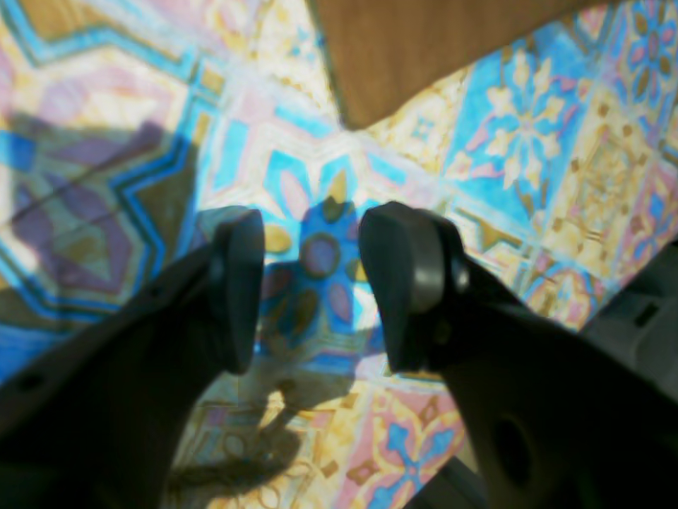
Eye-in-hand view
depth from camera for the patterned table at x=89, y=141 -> ~100 mm
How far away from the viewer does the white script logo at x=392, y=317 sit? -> I don't see the white script logo anywhere in the frame.
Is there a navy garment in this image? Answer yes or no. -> no
